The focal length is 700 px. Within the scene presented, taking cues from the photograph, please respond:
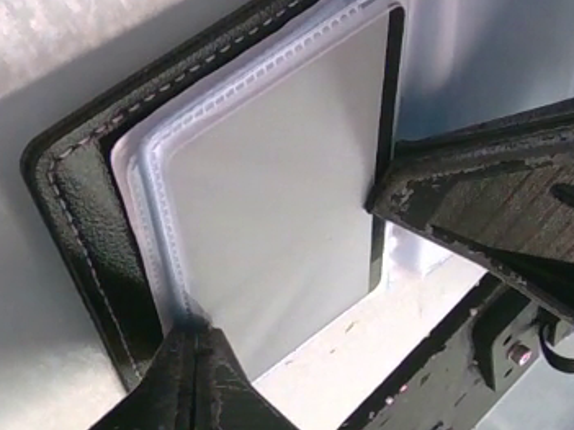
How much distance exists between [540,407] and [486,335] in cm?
23.3

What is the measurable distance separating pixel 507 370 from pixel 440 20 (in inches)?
9.02

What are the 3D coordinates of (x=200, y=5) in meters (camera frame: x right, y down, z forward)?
(-0.014, -0.033, 0.111)

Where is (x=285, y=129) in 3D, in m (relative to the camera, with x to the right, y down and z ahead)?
(-0.001, -0.015, 0.130)

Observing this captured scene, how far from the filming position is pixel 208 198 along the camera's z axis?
12.6cm

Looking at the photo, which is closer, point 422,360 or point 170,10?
point 170,10

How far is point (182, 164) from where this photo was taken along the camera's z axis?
0.383 feet

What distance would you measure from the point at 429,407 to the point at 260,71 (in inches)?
8.89

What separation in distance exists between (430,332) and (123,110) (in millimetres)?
189

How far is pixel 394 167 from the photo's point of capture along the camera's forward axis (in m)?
0.16

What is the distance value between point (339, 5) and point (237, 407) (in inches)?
2.76

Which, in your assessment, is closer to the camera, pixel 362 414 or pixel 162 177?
pixel 162 177

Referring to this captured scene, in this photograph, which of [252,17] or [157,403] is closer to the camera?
[157,403]

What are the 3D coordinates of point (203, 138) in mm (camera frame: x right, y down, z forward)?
(-14, -13, 117)

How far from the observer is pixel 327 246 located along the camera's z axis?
16.3 cm

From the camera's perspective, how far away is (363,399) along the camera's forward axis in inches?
10.21

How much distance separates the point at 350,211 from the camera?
16.1 cm

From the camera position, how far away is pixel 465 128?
0.16 meters

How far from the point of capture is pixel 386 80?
14.3 centimetres

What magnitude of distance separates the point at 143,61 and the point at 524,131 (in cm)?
8.1

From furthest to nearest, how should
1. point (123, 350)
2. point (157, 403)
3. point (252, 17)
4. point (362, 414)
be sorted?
point (362, 414)
point (123, 350)
point (252, 17)
point (157, 403)

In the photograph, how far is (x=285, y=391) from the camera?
20.8 centimetres

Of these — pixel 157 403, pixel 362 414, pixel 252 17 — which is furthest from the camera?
pixel 362 414
